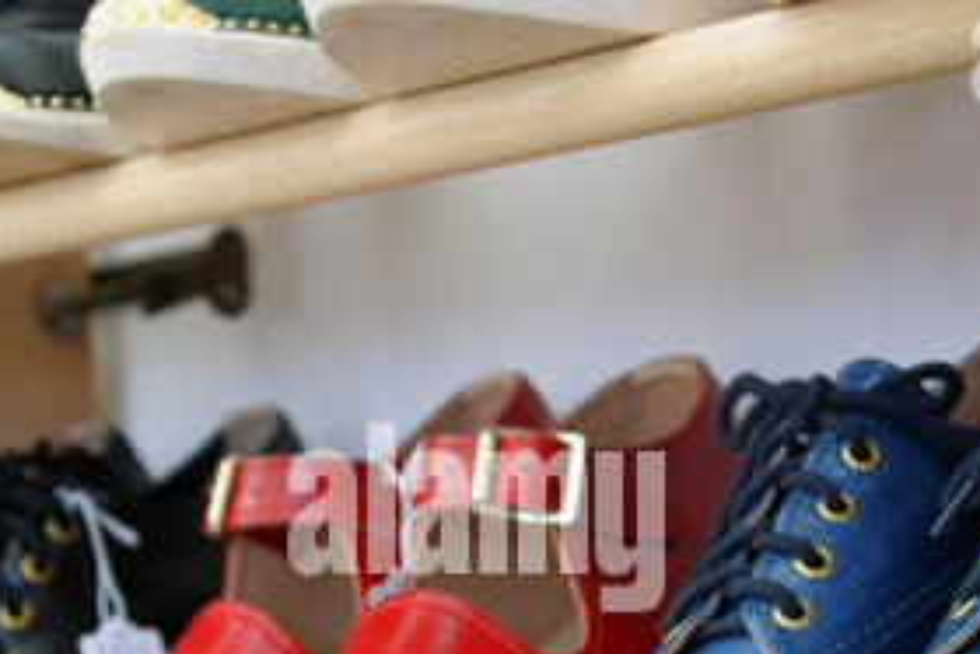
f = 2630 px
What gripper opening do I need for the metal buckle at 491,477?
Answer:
About 3.1 cm.
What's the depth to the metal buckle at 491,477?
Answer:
About 73.8 cm.
